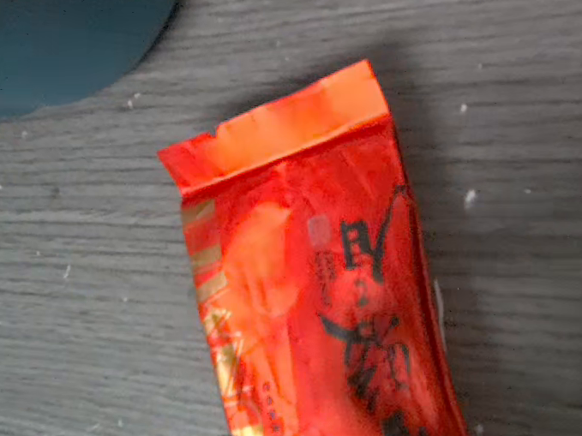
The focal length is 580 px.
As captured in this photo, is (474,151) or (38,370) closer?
(474,151)

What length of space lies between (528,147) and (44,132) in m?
0.138

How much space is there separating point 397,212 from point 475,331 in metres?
0.029

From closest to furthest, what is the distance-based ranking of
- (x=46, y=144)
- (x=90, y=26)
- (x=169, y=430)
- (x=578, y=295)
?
(x=578, y=295) → (x=90, y=26) → (x=169, y=430) → (x=46, y=144)

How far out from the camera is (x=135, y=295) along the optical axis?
0.163 metres

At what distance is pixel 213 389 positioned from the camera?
0.151 meters

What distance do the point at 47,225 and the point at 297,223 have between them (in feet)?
0.292

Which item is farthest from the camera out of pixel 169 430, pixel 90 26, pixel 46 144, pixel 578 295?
pixel 46 144

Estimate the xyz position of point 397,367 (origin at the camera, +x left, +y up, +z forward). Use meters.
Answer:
(-0.021, -0.026, 0.112)

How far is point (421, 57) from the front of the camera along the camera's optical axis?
4.75 inches

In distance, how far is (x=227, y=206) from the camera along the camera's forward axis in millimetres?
132

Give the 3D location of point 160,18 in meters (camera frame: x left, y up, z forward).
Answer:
(0.031, 0.046, 0.144)

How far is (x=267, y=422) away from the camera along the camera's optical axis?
0.127m

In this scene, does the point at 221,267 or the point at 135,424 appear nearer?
the point at 221,267

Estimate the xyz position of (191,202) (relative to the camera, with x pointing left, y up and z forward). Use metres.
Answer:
(0.022, 0.004, 0.138)

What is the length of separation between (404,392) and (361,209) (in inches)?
1.31

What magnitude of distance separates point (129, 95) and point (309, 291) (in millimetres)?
78

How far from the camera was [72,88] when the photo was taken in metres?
0.149

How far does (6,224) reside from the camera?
18.8cm

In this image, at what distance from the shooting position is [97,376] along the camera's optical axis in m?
0.169

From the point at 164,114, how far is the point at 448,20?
7.9 cm

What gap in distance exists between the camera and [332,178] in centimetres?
11.9
